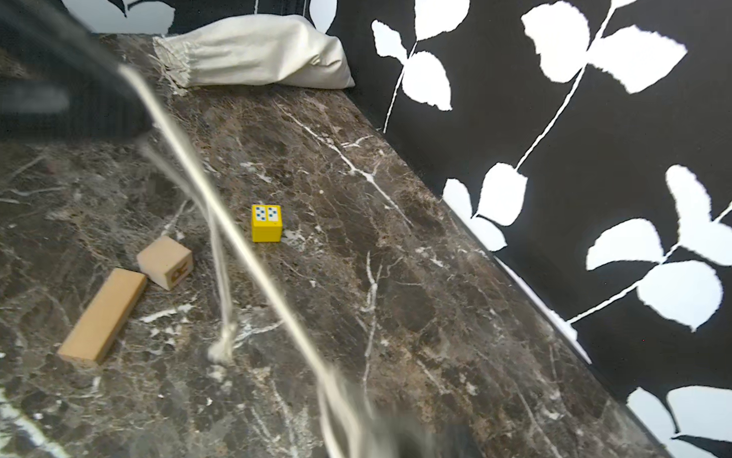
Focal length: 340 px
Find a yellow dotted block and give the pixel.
(267, 221)
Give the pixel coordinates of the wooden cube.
(165, 261)
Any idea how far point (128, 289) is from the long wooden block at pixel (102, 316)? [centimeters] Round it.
3
